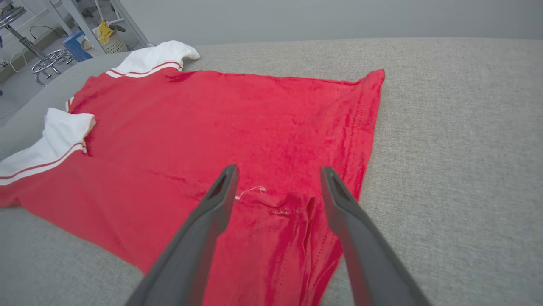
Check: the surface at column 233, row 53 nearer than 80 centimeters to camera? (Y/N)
Y.
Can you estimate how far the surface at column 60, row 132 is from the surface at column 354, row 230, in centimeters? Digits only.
37.0
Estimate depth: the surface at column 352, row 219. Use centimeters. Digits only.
7.7
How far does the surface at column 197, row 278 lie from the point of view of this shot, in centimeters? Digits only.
6.3
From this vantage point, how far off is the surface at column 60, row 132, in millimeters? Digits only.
269
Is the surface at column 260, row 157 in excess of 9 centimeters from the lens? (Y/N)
Y.
